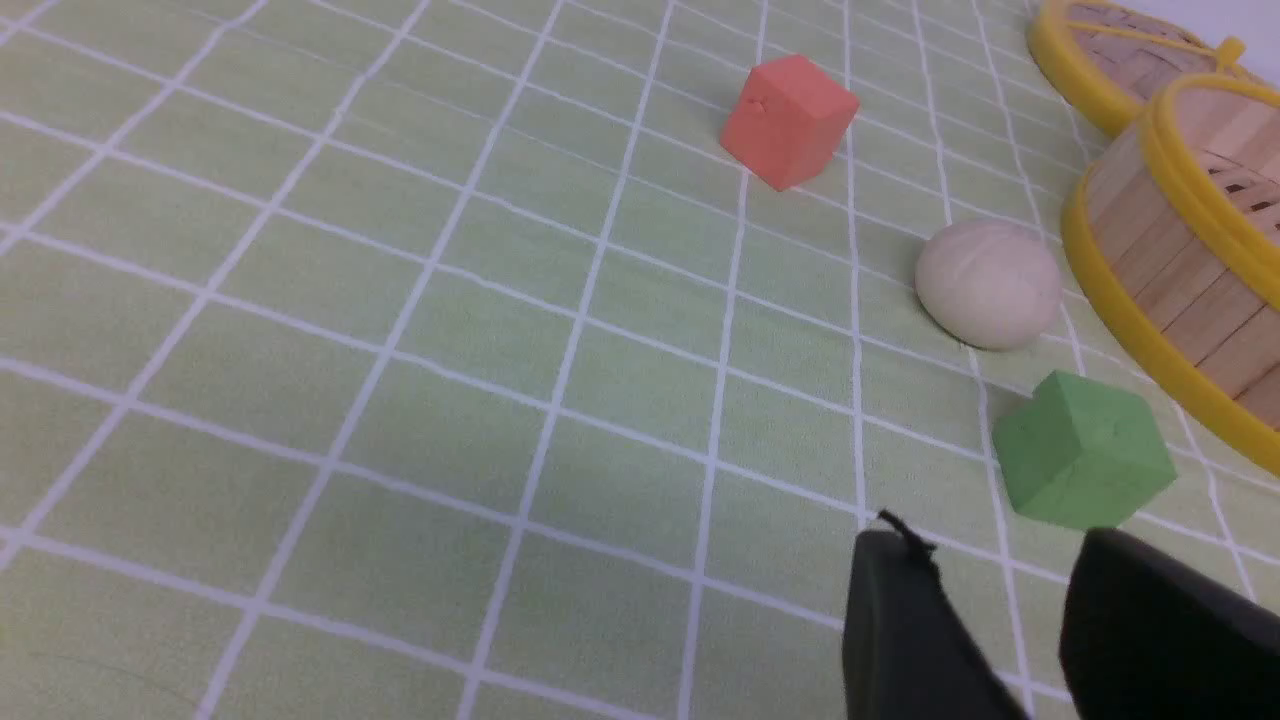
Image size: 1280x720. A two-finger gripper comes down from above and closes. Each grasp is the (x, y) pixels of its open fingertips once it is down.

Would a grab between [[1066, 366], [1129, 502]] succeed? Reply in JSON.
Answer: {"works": false, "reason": "finger_hits_object"}

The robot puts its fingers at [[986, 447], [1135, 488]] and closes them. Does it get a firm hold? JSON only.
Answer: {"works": true}

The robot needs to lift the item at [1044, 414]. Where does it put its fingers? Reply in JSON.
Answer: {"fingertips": [[1031, 383], [1091, 567]]}

